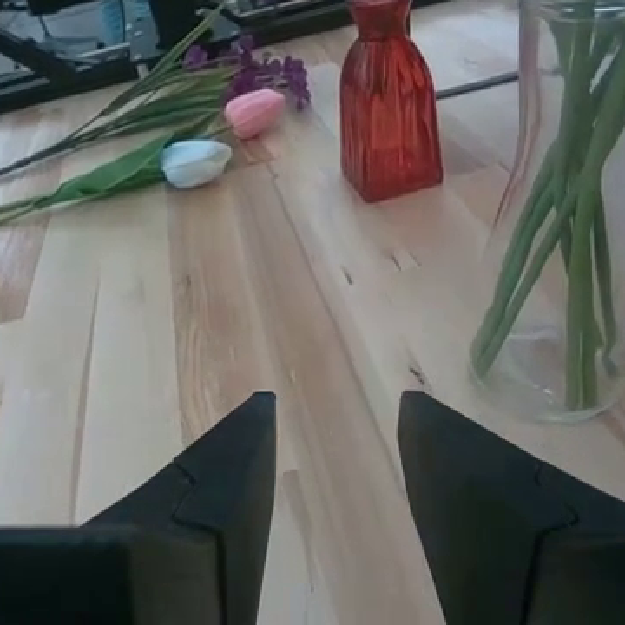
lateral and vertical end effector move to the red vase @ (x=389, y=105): Right: 4.9 cm, then up: 5.5 cm.
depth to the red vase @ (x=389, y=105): 31.9 cm.
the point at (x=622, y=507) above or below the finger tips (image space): Below.
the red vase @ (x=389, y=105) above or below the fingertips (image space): Above.
